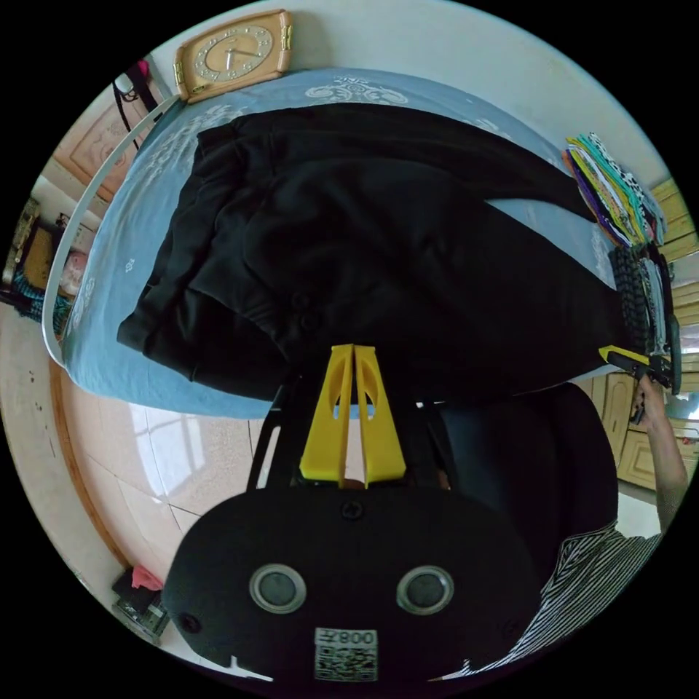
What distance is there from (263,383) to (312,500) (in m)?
0.133

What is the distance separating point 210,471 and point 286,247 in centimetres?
98.9

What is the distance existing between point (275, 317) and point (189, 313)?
0.092 meters

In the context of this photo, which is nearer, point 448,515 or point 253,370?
point 448,515

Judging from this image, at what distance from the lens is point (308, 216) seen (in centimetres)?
16.8

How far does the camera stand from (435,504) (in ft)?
0.151

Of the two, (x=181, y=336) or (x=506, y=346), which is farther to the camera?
(x=506, y=346)

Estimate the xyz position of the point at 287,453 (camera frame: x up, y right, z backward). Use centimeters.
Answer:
(-3.5, -2.4, -6.7)

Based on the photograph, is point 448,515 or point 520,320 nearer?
point 448,515

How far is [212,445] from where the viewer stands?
69.5 centimetres

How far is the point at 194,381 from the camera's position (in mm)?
151

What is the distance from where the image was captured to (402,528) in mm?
42

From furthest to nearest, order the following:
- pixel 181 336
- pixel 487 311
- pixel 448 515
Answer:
pixel 487 311, pixel 181 336, pixel 448 515

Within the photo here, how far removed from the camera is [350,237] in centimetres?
18.0

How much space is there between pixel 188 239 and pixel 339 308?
20.0 centimetres

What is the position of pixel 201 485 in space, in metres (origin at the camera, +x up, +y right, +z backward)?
(-0.605, -0.711, -0.678)

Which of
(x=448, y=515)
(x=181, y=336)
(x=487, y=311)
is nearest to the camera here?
(x=448, y=515)

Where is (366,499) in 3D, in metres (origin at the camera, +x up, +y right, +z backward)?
(-0.040, 0.004, -0.049)

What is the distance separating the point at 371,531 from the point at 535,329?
0.297 m

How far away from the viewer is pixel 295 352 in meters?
0.167

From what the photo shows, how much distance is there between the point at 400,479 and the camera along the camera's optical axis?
0.062 m

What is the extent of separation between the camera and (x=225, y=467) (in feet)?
2.283

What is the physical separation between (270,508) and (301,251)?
0.189 m
